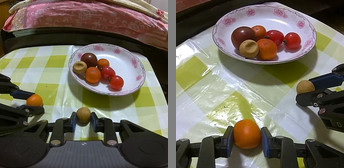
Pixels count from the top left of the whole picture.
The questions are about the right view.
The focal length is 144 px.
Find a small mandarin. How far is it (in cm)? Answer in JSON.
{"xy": [247, 133], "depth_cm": 14.1}
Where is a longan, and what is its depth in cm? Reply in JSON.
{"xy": [305, 86], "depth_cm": 17.3}
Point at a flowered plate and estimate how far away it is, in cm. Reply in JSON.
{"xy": [284, 20], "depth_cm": 26.6}
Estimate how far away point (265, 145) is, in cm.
12.3
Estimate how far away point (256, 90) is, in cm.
20.1
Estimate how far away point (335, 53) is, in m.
0.230
